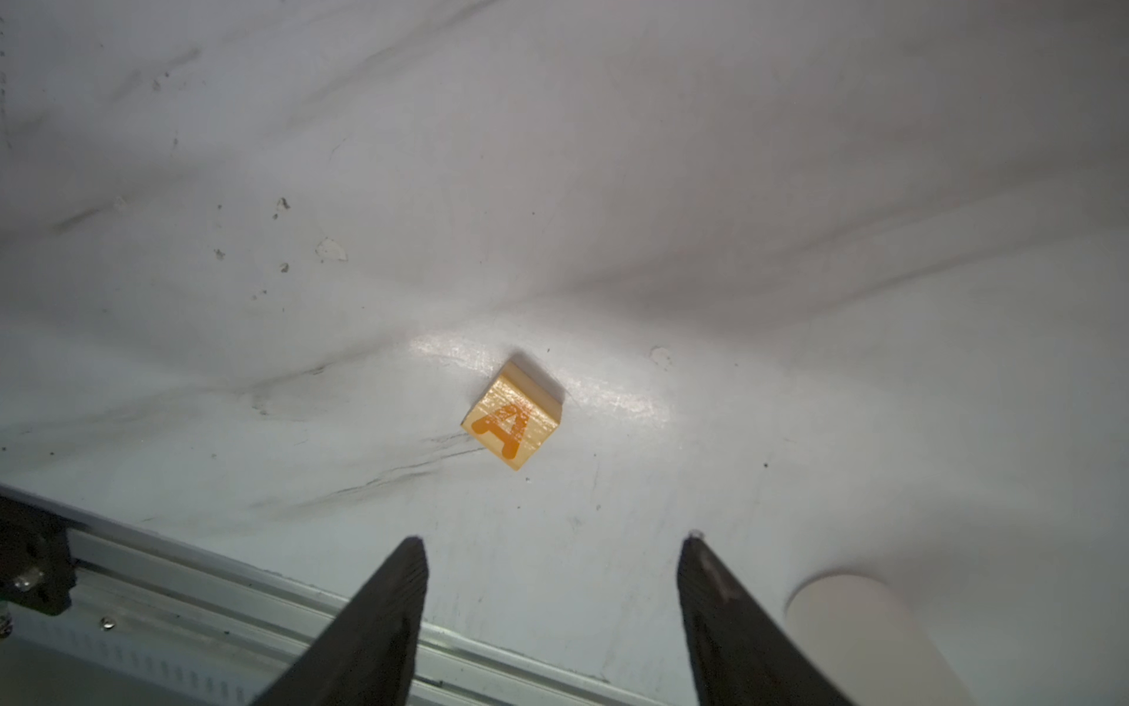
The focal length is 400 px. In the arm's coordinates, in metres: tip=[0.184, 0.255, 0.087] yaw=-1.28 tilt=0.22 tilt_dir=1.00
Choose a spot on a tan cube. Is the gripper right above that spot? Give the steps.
Tan cube: at (511, 420)
Where the gripper would land: (573, 407)
Offset right in the picture ≈ -0.023 m
Offset up in the picture ≈ 0.000 m
Picture right, in the arm's axes = (cos(yaw), sin(yaw)) = (cos(-1.28), sin(-1.28)) = (0.287, -0.958)
Picture up, in the arm's axes = (-sin(yaw), cos(yaw)) = (0.958, 0.287)
Move = offset right × picture right + offset up × picture up = -0.023 × (0.287, -0.958) + 0.000 × (0.958, 0.287) = (-0.007, 0.022) m
New position = tip + move = (0.184, 0.255) + (-0.007, 0.022) = (0.177, 0.277) m
Length of the move = √((-0.007)² + 0.022²) = 0.023 m
Lined up (within 0.02 m)? 0.023 ≥ 0.02, so no
